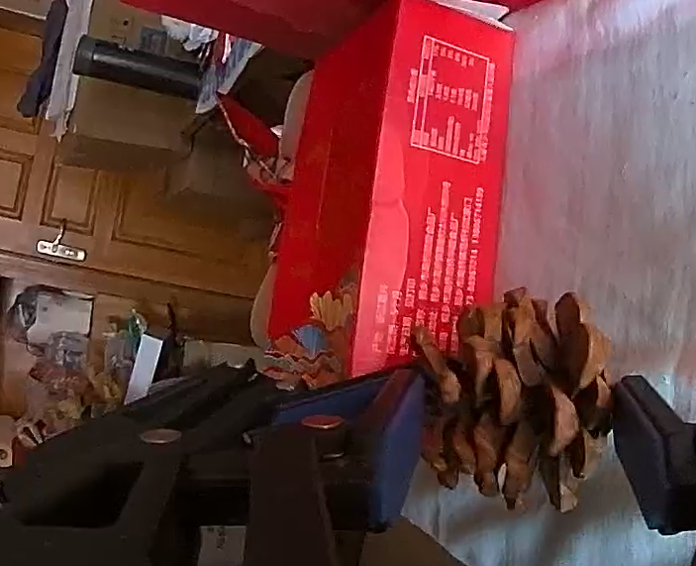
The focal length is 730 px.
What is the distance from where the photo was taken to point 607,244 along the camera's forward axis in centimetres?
17.9

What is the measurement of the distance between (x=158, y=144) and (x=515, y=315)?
1.267m

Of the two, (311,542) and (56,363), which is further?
(56,363)

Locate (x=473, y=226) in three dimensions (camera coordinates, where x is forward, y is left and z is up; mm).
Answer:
(226, -39, 17)

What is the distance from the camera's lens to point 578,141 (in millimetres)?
196

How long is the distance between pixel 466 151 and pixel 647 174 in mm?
70

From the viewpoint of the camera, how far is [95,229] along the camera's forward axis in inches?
102.31

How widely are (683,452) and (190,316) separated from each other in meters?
2.697

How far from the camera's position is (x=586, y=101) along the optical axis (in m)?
0.195

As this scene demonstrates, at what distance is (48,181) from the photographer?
2.520 meters

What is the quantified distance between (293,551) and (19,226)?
2.731m

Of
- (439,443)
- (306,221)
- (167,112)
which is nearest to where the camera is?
(439,443)

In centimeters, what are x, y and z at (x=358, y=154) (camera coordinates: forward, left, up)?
(23.1, -0.3, 4.0)

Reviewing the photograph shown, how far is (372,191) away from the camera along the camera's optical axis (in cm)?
21.5

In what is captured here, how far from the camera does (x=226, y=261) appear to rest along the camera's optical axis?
276.6 centimetres

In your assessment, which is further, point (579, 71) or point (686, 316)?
point (579, 71)

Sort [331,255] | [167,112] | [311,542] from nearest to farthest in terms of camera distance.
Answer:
[311,542] < [331,255] < [167,112]

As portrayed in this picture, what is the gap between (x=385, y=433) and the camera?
0.100m

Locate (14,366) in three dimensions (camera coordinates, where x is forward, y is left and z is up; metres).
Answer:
(2.551, 1.259, -0.326)

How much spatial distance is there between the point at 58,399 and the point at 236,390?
8.759 ft

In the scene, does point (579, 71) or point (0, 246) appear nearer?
point (579, 71)

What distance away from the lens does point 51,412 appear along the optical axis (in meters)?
2.610

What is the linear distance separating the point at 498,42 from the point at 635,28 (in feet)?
0.206
